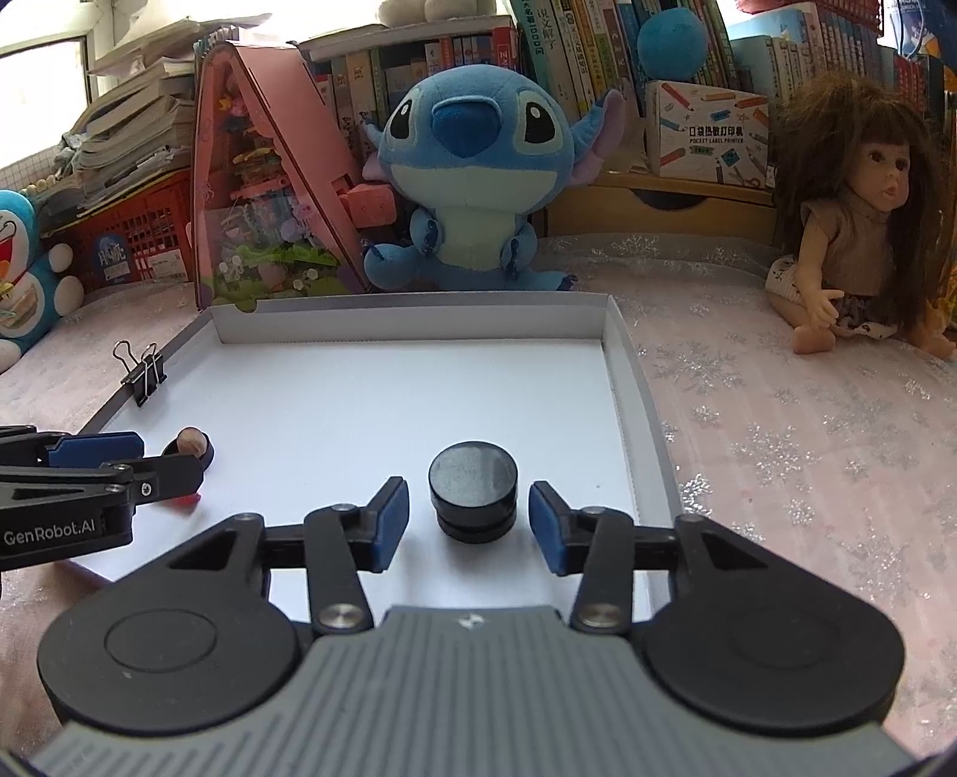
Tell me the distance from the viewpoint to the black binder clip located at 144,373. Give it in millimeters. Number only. 236
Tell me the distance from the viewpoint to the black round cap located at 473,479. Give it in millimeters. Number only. 161
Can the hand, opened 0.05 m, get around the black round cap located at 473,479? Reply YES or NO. YES
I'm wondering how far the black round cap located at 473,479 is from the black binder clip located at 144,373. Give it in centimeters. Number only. 23.3
